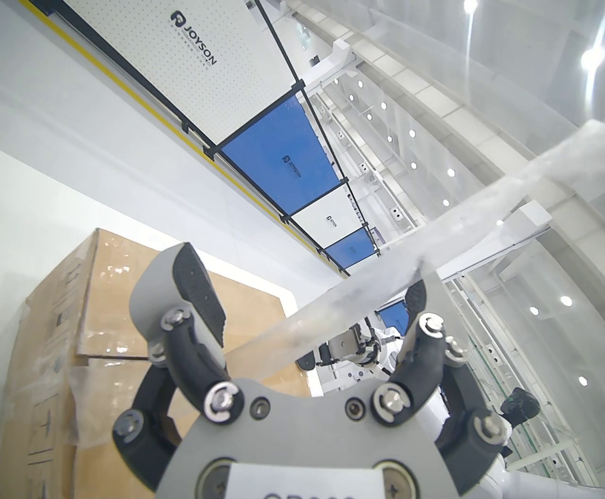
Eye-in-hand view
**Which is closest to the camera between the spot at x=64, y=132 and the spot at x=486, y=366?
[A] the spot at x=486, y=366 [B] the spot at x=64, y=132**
B

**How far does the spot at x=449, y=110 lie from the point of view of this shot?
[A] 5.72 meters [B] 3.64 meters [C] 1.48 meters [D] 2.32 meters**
A

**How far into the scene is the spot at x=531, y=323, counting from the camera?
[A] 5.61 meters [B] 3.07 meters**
A

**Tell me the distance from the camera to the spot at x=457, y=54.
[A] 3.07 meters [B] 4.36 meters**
B

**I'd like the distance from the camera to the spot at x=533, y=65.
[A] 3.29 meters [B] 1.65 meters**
A

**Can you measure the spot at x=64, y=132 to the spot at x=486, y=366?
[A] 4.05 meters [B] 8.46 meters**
B

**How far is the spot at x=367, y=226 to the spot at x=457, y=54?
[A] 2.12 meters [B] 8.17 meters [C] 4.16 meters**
C

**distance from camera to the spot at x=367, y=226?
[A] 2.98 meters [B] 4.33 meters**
B

